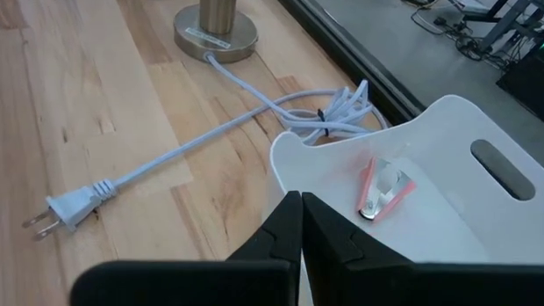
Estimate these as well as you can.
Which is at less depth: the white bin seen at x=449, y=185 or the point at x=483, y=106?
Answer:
the white bin seen at x=449, y=185
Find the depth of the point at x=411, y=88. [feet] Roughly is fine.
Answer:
6 feet
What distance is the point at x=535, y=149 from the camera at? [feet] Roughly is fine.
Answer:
6 feet
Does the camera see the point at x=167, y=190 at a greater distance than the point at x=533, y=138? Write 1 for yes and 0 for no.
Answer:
0
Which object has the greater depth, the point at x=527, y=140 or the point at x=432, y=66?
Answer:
the point at x=432, y=66
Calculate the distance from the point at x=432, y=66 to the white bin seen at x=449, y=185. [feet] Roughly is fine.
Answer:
8 feet
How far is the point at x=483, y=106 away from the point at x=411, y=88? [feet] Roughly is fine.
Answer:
2 feet
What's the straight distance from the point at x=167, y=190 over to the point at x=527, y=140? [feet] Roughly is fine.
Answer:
8 feet
